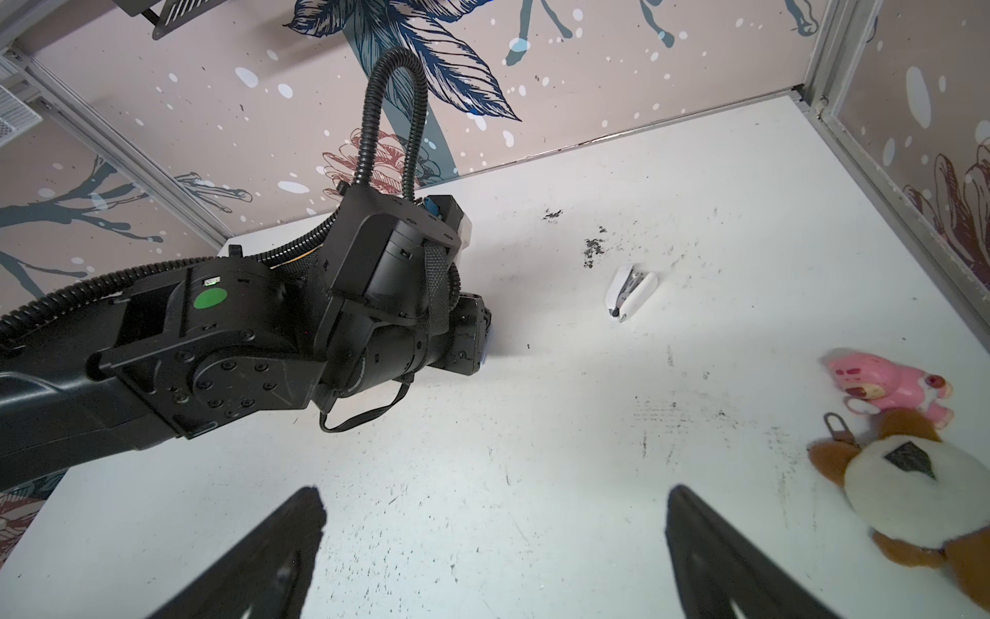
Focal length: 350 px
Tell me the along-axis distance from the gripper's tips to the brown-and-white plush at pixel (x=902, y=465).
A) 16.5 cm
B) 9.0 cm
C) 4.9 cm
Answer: B
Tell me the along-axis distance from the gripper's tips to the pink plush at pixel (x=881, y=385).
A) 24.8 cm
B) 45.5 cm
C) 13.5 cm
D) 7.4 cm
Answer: C
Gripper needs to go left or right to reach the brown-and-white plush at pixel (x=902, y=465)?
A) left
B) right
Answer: B
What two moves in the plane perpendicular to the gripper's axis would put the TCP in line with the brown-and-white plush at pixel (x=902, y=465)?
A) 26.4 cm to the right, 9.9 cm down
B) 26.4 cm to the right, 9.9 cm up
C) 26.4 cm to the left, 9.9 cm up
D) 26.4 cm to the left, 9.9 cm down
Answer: A
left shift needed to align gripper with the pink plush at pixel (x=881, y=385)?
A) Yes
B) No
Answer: B
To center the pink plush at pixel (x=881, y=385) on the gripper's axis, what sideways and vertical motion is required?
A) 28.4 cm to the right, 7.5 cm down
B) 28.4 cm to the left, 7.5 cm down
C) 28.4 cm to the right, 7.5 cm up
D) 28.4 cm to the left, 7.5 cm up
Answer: A
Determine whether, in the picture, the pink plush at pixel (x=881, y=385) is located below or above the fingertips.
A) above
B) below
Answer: A
